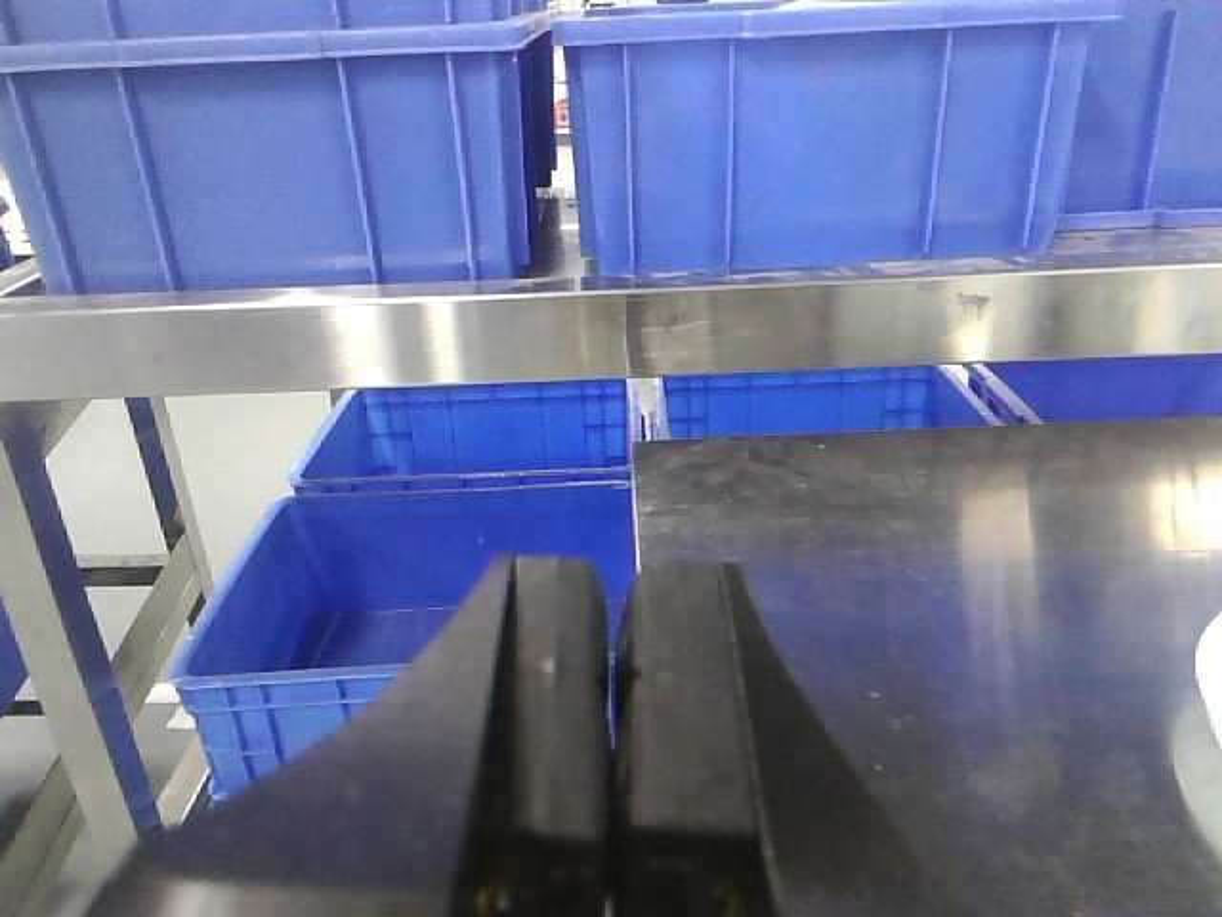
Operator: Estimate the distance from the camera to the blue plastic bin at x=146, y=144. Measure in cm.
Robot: roughly 59.2 cm
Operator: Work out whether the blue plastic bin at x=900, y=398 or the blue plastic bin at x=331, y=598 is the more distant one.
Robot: the blue plastic bin at x=900, y=398
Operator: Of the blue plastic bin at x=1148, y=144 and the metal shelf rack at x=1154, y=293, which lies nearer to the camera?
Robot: the metal shelf rack
